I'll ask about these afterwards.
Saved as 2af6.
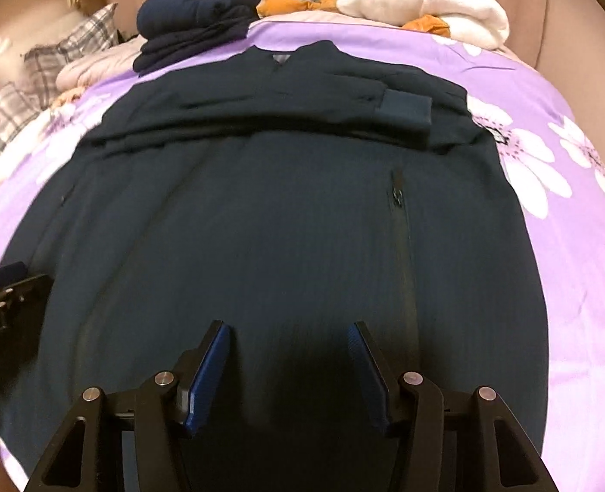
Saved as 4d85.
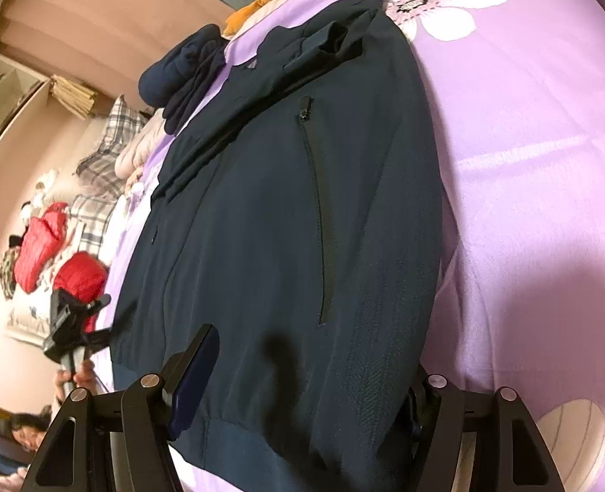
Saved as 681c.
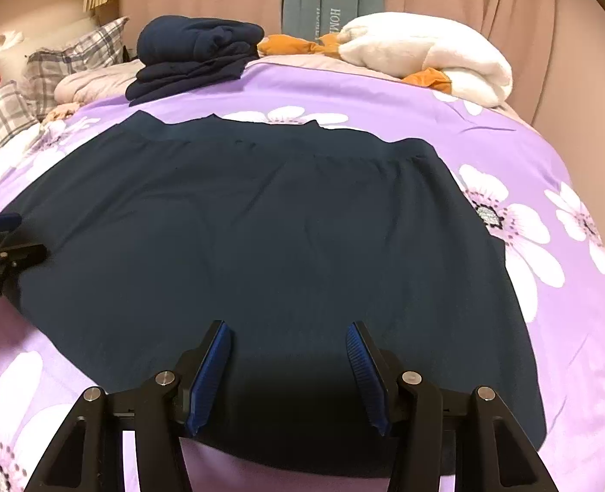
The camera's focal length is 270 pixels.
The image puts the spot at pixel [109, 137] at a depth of 28.4 centimetres.
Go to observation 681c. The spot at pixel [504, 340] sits 11.5 centimetres from the camera.
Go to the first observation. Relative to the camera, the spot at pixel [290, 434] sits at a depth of 8.4 centimetres.
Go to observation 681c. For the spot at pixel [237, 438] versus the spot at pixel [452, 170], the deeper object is the spot at pixel [452, 170].
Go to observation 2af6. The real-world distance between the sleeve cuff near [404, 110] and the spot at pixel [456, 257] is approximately 15.0 centimetres.
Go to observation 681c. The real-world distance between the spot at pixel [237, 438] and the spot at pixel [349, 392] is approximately 5.5 centimetres.
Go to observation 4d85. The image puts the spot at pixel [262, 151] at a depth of 22.6 centimetres.
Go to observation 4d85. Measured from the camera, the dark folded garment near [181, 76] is 58.7 centimetres away.
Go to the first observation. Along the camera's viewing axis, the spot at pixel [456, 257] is 13.0 centimetres out.
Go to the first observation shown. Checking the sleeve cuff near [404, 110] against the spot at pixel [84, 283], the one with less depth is the spot at pixel [84, 283].
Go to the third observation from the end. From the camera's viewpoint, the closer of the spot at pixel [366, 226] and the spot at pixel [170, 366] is the spot at pixel [170, 366].
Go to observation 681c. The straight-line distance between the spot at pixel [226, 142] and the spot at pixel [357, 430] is 28.5 centimetres.
